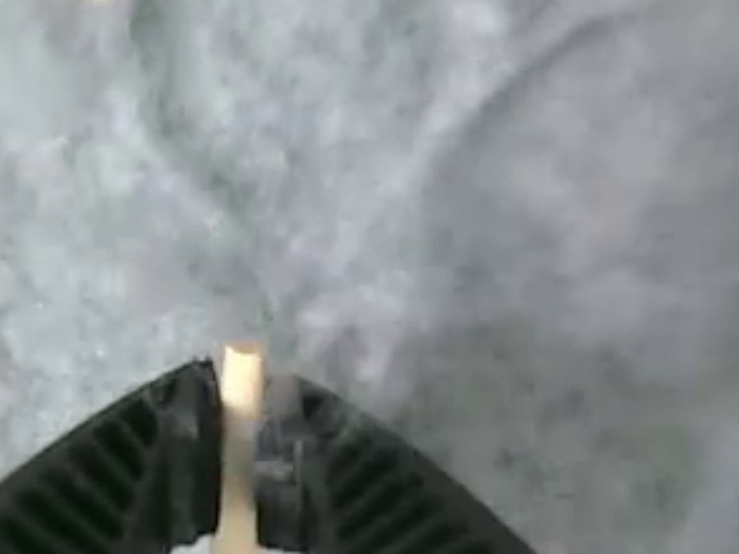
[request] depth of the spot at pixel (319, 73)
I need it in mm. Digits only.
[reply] 154
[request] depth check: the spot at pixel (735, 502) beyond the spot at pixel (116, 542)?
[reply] yes
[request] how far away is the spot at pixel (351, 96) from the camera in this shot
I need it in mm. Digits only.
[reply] 156
